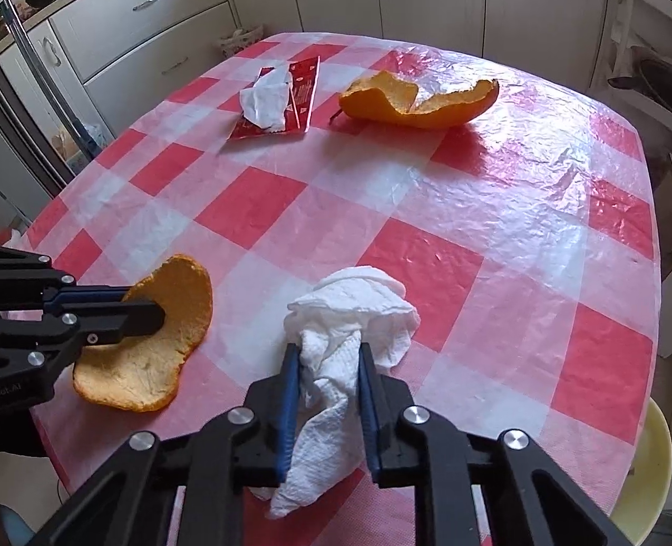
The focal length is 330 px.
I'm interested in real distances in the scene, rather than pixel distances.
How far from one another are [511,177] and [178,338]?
212 millimetres

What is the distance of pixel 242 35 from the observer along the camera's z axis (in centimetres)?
104.8

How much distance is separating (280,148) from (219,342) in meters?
0.145

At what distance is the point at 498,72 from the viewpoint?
0.256 m

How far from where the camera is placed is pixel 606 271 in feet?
0.434

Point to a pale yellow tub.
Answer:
(645, 460)

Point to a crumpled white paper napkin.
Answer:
(361,302)

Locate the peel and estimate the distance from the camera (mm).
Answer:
[155,360], 133 mm

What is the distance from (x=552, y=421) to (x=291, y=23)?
150.4 cm

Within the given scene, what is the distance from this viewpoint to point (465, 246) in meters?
0.156

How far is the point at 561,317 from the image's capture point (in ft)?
0.413

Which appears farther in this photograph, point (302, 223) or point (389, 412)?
point (302, 223)

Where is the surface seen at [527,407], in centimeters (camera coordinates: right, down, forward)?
(7.9, 5.5, 10.8)

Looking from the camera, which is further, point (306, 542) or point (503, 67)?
point (503, 67)

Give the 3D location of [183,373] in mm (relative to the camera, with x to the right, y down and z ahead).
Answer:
(-72, 48, 137)

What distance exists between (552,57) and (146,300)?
1.129m

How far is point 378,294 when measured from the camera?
5.17 inches

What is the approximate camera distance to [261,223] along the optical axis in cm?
18.2

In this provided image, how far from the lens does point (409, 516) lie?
9.3 cm

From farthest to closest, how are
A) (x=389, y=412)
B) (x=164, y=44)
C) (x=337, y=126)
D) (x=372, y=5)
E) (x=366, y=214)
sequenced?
(x=164, y=44), (x=372, y=5), (x=337, y=126), (x=366, y=214), (x=389, y=412)
